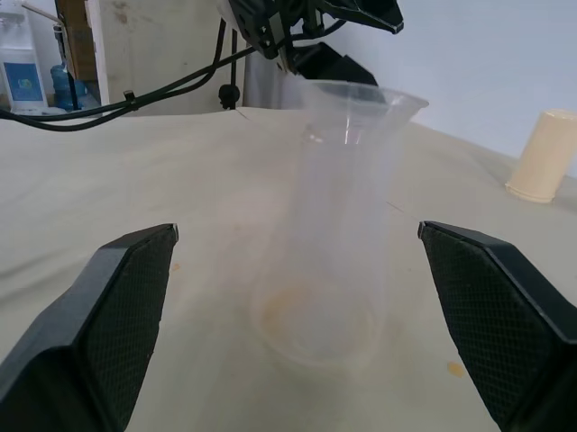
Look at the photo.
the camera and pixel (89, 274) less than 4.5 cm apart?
No
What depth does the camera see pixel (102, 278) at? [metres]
Maybe 0.066 m.
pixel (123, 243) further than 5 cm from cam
Yes
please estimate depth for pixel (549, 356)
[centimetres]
Roughly 5.7 cm.
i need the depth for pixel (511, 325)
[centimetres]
I'd estimate 6.5 cm.
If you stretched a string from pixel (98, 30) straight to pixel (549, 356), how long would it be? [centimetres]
About 113.2 cm, straight-line.
